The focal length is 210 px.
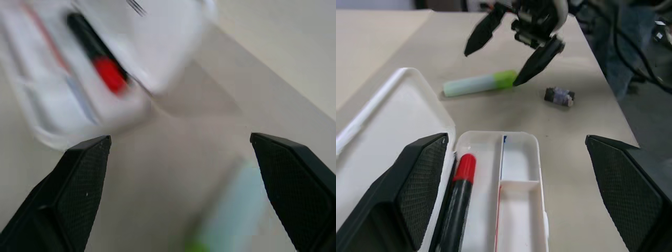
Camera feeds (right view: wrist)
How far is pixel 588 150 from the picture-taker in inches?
4.06

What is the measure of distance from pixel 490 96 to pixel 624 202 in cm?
23.9

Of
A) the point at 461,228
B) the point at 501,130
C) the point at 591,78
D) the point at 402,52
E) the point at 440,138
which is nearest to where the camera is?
the point at 440,138

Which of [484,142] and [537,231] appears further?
[484,142]

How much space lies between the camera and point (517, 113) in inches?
10.52

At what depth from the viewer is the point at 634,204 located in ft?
0.22

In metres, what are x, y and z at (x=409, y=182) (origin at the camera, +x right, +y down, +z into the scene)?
(-0.029, 0.017, 0.063)

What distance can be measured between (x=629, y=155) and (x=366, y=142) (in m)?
0.13

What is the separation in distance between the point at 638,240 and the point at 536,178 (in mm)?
137

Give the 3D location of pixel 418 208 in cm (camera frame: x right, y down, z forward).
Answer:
(-2.8, 2.7, 6.8)

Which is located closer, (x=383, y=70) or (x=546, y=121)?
(x=546, y=121)

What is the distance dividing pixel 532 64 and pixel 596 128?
115 mm

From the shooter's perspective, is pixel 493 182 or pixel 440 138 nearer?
pixel 440 138

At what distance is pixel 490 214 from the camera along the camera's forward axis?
175 mm

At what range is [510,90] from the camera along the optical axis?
303mm

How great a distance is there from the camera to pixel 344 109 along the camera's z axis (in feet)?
0.94

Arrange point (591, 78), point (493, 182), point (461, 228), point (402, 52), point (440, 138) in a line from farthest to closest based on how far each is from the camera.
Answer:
point (402, 52) → point (591, 78) → point (493, 182) → point (461, 228) → point (440, 138)

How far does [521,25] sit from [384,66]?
269 mm

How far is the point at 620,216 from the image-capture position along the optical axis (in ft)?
0.24

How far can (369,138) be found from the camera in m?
0.12

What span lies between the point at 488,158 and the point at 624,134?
0.534ft

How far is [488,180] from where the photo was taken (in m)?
0.20

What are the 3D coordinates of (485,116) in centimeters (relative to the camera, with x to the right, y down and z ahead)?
(-2.1, -1.3, 26.2)
